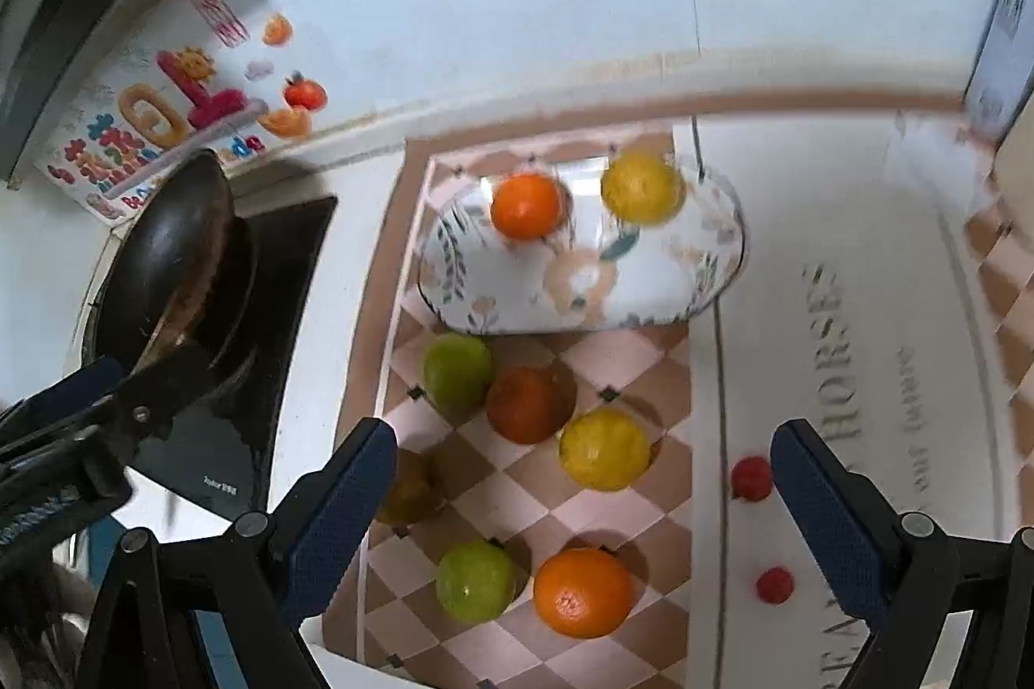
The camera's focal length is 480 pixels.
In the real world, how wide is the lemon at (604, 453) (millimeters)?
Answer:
Just about 54 mm.
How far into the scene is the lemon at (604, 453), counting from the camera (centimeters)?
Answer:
Roughly 27.9 cm.
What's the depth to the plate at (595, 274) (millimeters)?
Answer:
387 mm from the camera.
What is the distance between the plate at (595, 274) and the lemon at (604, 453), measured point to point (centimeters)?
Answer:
15.4 cm
